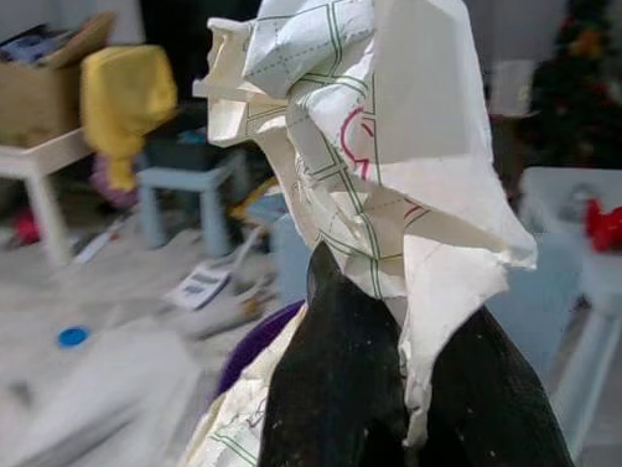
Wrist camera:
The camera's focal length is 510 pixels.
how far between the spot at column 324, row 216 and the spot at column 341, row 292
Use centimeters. Best guess: 1.1 cm.
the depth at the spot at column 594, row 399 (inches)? I'd say 33.5 in.
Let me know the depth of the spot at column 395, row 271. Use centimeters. Looks like 6.8 cm.
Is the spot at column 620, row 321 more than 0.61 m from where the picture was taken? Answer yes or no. Yes
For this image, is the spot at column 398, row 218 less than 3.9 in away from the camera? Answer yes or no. Yes
